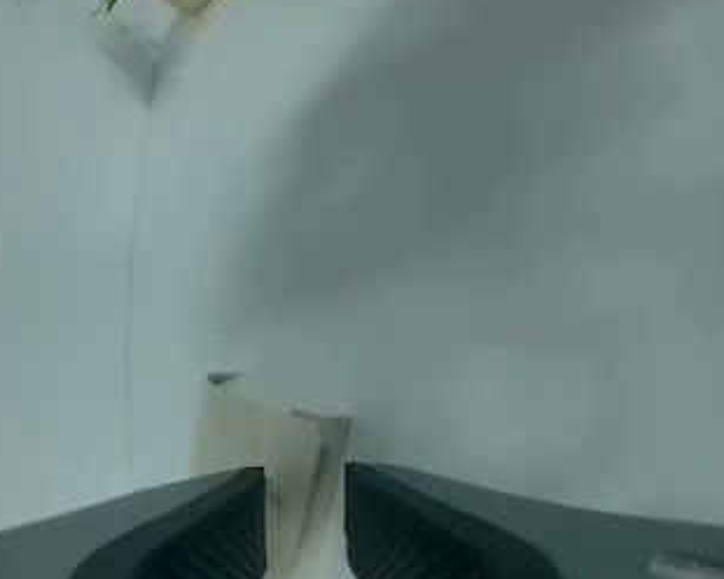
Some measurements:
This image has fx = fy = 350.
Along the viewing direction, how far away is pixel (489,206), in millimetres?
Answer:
~116 millimetres
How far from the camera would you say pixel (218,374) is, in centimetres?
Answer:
~16.4 centimetres
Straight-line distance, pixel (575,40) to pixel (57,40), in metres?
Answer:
~0.454 metres
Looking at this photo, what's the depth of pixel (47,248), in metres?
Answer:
~0.199 metres
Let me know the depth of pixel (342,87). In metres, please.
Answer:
~0.164 metres
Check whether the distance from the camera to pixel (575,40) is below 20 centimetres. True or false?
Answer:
true
